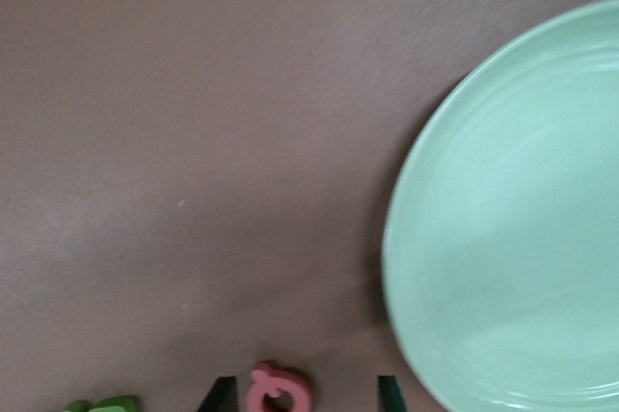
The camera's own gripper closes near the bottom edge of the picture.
Need to align with the green plate located at x=529, y=235: what's my horizontal and vertical correction? (Unit: cm) 10.2 right / 6.1 up
How far should I advance the hand so its fingertips are level with the green plate located at x=529, y=235? (Unit: cm) Number only. 3.4
